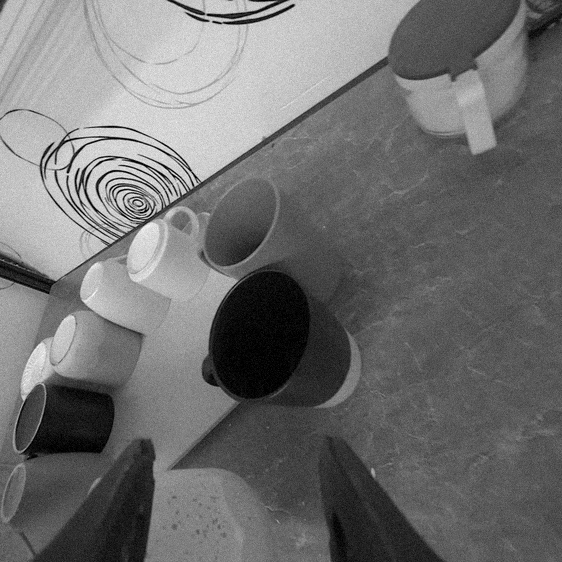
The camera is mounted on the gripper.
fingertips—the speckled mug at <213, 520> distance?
9.4cm
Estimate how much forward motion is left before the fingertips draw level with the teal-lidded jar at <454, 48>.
20.9cm
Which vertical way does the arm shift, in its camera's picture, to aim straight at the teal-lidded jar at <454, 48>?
up
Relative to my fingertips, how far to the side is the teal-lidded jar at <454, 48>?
right by 15.8cm
